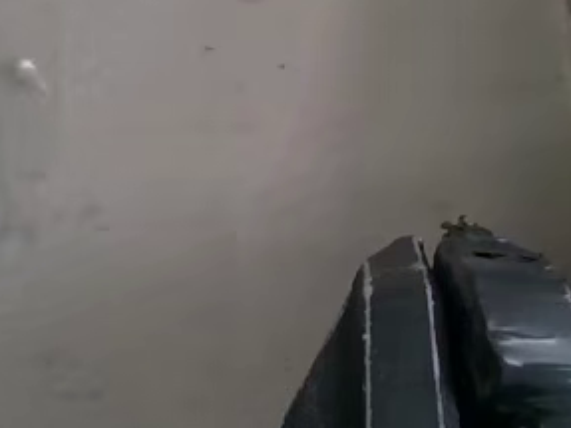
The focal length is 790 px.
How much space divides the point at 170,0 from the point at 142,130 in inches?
1.02

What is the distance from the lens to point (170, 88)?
0.134 m

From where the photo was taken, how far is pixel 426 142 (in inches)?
4.66

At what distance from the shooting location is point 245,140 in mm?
127

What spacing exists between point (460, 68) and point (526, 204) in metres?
0.025

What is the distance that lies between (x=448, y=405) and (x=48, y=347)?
7.6 cm

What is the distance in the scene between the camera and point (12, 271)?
0.128 m

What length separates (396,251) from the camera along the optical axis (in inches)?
3.38

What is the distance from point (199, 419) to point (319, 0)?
0.071m

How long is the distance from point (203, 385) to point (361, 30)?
0.202ft

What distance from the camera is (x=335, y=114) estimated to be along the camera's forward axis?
0.408 feet

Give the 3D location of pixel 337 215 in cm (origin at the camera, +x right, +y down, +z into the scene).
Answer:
(0.8, 0.0, 11.8)

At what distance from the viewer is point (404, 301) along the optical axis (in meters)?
0.074

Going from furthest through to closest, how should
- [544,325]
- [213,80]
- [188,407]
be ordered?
[213,80] > [188,407] > [544,325]

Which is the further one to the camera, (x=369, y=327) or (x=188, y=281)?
(x=188, y=281)

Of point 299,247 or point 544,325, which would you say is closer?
point 544,325

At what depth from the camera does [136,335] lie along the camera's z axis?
11.8 centimetres

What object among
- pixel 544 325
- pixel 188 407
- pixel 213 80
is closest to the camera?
pixel 544 325

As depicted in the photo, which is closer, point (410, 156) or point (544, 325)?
point (544, 325)

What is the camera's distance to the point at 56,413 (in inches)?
4.58

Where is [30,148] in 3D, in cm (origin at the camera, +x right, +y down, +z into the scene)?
(-4.3, -1.1, 13.6)

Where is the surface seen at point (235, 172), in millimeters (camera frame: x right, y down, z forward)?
(-8, -7, 125)
